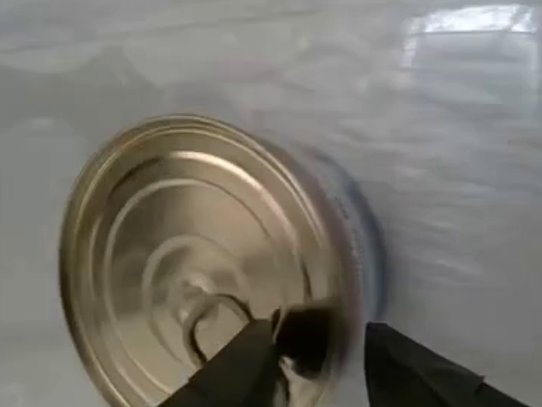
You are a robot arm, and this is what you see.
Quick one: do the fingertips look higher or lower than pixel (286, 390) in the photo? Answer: Higher.
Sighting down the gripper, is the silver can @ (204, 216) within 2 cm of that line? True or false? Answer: False.
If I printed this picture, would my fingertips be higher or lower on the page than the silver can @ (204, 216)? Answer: Lower.
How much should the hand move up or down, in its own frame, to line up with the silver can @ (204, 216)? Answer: 2.4 cm up.
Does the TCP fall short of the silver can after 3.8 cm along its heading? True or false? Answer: False.
